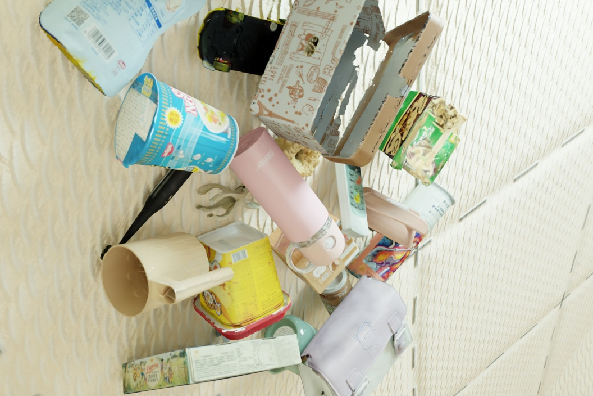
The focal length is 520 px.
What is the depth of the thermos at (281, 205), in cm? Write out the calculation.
Opposite edges: (240, 137), (334, 262)
Real size across the view: about 20.2 cm
Size in the image = sqrt((334 - 240)^2 + (262 - 137)^2) = 156 px
Distance = focal length * real size / size in the image = 520 * 20.2 / 156 = 67.3 cm
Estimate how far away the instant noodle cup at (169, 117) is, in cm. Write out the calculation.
Opposite edges: (114, 131), (239, 131)
Real size across the view: about 13.4 cm
Size in the image = 239 - 114 = 125 px
Distance = focal length * real size / size in the image = 520 * 13.4 / 125 = 55.7 cm
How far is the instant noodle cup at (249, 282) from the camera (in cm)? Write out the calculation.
Opposite edges: (241, 221), (241, 338)
Real size across the view: about 16.0 cm
Size in the image = 338 - 221 = 117 px
Distance = focal length * real size / size in the image = 520 * 16.0 / 117 = 71.1 cm
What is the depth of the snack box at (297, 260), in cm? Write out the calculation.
Opposite edges: (276, 227), (333, 281)
Real size across the view: about 11.9 cm
Size in the image = sqrt((333 - 276)^2 + (281 - 227)^2) = 79 px
Distance = focal length * real size / size in the image = 520 * 11.9 / 79 = 78.3 cm
